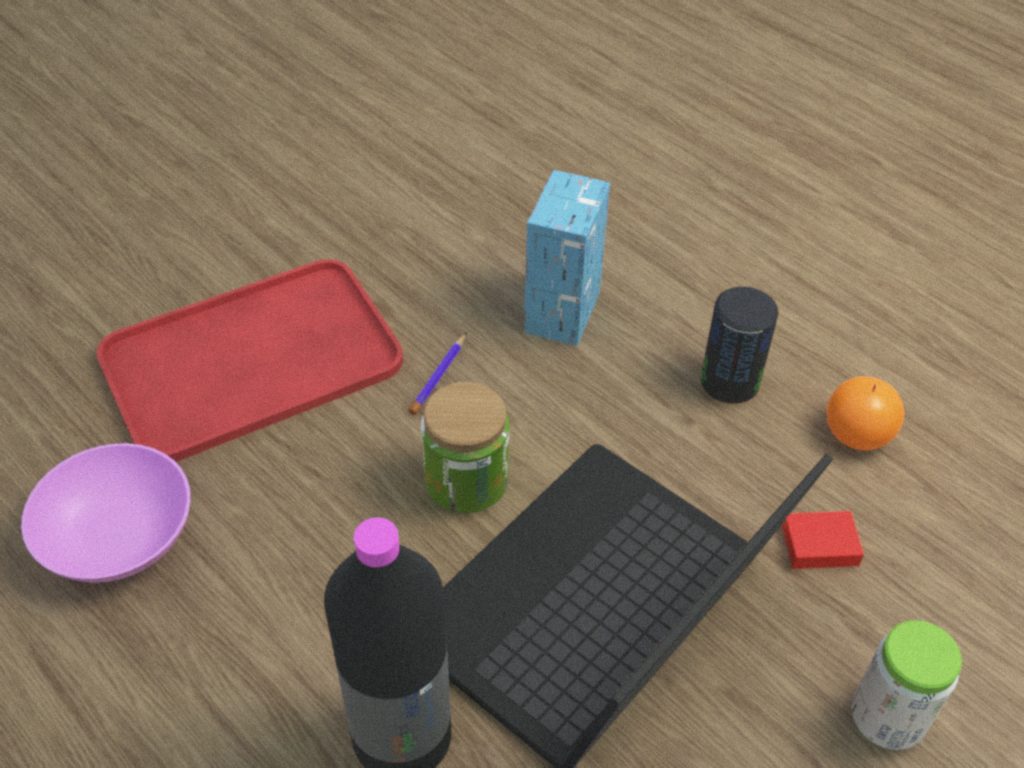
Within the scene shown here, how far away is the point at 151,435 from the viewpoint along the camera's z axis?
1.266m

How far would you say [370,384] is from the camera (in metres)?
1.318

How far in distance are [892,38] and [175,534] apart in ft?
4.211

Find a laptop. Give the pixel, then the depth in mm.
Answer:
(589, 600), 1130 mm

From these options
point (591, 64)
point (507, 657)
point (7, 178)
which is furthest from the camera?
point (591, 64)

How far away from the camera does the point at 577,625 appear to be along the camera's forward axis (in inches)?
43.78

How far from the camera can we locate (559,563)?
3.797ft

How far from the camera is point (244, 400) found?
4.265 ft

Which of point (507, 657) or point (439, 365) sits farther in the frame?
point (439, 365)

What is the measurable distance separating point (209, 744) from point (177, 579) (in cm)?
17.7

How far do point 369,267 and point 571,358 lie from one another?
11.06 inches

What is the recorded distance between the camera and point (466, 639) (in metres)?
1.102

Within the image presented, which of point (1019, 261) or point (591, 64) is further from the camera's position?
point (591, 64)

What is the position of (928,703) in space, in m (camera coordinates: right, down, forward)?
(0.341, 0.261, 0.977)

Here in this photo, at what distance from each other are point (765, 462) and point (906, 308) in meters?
0.304

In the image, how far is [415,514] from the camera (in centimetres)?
120.8

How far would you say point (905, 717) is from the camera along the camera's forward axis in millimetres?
998

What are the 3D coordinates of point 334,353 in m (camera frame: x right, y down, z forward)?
(-0.200, -0.034, 1.347)

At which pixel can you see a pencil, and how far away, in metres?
(436, 376), 1.318 metres
